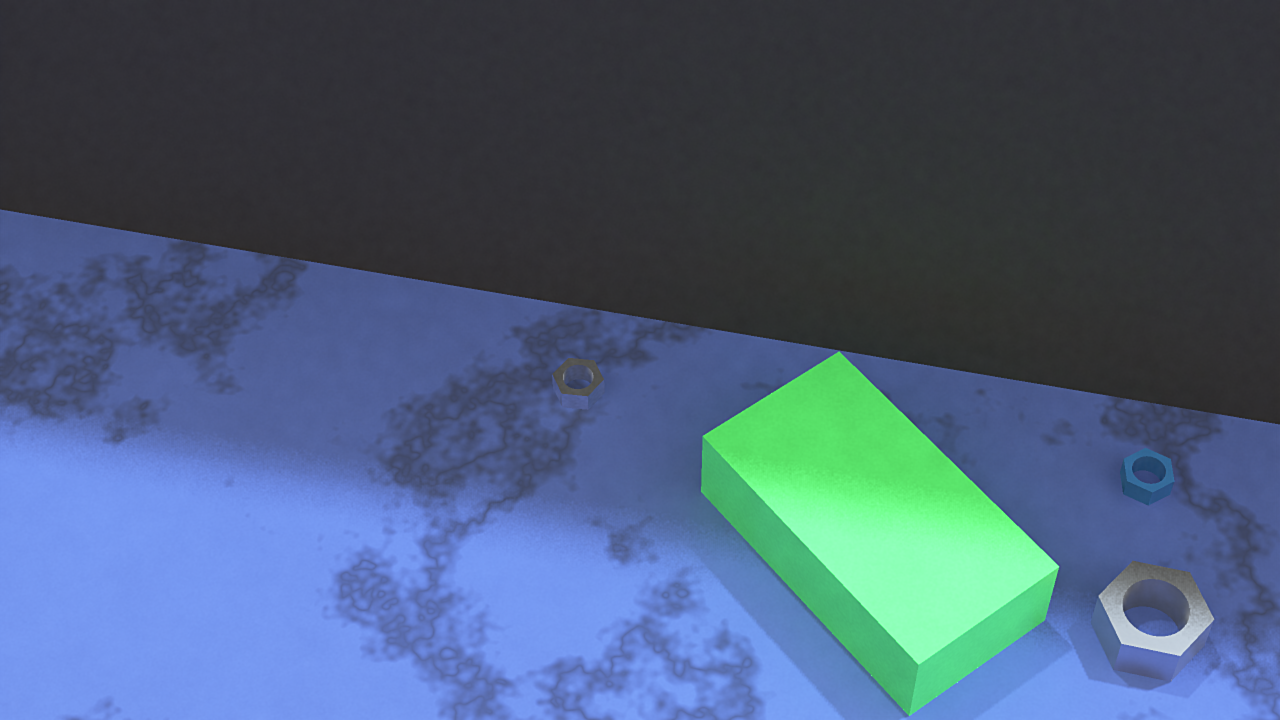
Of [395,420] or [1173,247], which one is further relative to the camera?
[395,420]

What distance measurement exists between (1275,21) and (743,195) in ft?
0.37

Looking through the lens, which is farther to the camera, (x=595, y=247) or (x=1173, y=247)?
(x=595, y=247)

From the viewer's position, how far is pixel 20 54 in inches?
18.21

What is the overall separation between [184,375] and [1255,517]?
0.23 m

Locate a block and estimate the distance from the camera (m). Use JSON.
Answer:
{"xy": [876, 531], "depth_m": 0.428}

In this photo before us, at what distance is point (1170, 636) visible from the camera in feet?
1.39

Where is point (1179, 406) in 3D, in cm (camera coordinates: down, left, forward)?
(1.0, -11.4, 47.0)

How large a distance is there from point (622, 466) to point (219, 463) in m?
0.08

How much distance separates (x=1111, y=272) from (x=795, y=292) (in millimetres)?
66

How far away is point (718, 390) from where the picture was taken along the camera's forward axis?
474 millimetres

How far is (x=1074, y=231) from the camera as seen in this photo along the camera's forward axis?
1.428 feet

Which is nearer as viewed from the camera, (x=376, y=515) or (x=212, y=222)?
(x=376, y=515)

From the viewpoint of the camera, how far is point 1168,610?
0.44 meters

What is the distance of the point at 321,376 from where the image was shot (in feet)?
1.56

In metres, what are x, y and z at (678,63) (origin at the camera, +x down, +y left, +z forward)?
(-0.056, -0.007, 0.423)

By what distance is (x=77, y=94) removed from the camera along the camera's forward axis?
18.45 inches

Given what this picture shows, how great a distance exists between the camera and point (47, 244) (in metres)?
0.50
